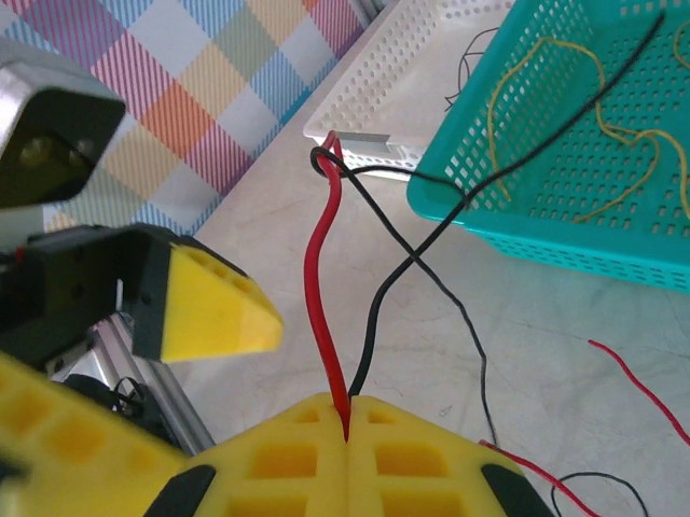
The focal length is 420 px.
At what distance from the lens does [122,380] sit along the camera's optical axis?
0.561 metres

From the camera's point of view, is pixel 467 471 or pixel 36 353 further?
pixel 36 353

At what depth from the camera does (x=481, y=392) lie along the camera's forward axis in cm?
31.3

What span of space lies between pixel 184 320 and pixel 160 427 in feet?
1.103

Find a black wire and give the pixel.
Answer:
[372, 323]

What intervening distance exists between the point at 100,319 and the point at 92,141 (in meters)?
0.083

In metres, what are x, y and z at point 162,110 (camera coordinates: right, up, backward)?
(-0.277, 0.233, -0.655)

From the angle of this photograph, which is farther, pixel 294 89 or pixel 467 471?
pixel 294 89

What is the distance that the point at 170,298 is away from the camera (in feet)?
0.645

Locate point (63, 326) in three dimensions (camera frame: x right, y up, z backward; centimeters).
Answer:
(-10.8, -2.6, -16.3)

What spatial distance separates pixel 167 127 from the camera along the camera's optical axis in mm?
668

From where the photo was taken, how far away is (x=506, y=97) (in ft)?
1.184

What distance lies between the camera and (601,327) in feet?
0.961

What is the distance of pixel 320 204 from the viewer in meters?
0.549

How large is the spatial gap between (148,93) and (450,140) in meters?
0.511

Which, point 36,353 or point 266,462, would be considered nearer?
point 266,462

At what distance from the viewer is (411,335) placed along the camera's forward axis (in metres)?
0.372

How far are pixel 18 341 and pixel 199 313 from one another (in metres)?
0.069

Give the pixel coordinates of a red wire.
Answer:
[313, 270]
